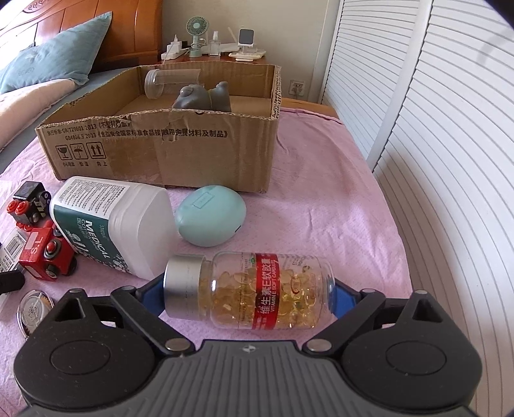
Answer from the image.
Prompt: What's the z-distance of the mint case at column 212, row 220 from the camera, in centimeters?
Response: 17.5 centimeters

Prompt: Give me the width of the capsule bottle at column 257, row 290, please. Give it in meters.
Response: 0.037 meters

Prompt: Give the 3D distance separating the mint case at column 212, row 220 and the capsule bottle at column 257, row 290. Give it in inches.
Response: 3.3 inches

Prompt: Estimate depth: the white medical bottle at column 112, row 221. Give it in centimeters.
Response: 11.5 centimeters

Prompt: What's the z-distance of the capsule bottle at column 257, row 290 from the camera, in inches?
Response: 4.0 inches

